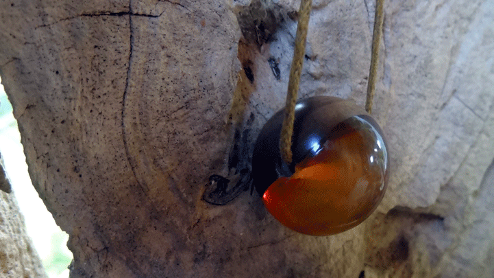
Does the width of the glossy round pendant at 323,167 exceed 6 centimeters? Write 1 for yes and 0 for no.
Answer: 0
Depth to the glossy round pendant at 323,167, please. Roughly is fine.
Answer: 5 inches
